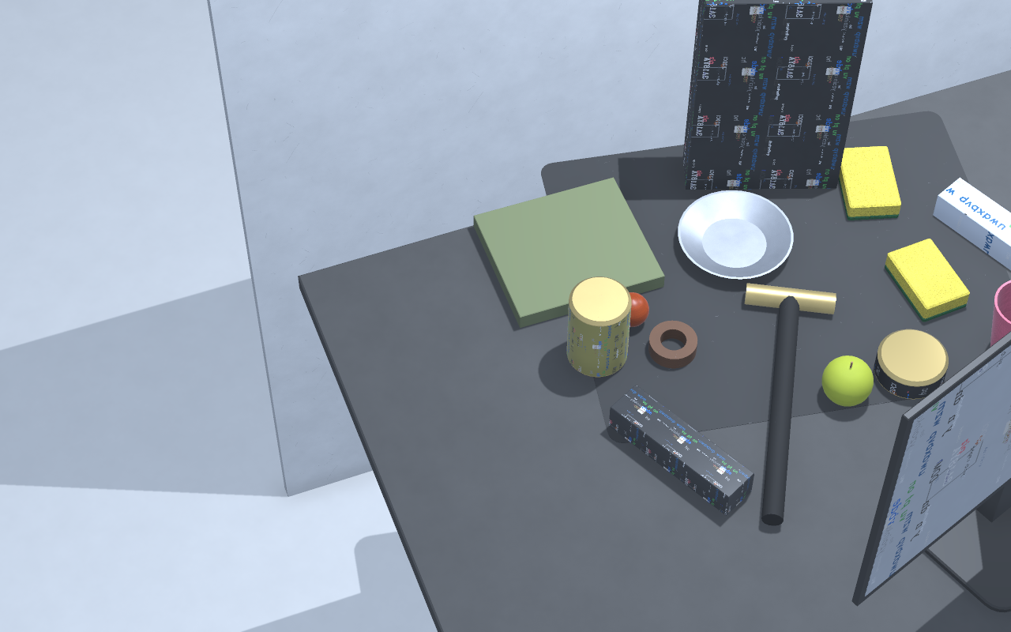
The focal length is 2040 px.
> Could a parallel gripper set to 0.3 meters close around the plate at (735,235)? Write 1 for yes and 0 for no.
1
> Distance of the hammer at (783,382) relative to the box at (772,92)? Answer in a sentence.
distance from the box at (772,92) to the hammer at (783,382) is roughly 0.4 meters
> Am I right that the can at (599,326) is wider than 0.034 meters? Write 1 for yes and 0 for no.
1
